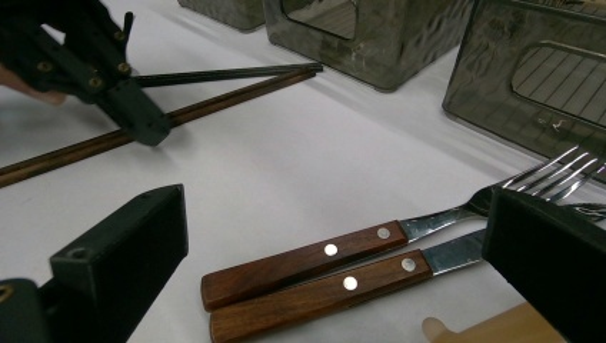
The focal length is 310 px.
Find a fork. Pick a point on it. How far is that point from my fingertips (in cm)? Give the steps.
Where the fingertips would meet: pixel (327, 189), depth ≈ 11.2 cm
Fork: pixel (232, 285), depth ≈ 13.5 cm
Forward = object depth − fingertip depth = 13.5 − 11.2 = 2.3 cm
Right of the fingertips ≈ -3.9 cm
Down from the fingertips ≈ 4.3 cm
Total distance = √(forward² + right² + down²) = √(2.3² + (-3.9)² + 4.3²) = 6.2 cm
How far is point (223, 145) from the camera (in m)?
0.214
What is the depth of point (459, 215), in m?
0.157
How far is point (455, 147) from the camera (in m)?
0.192
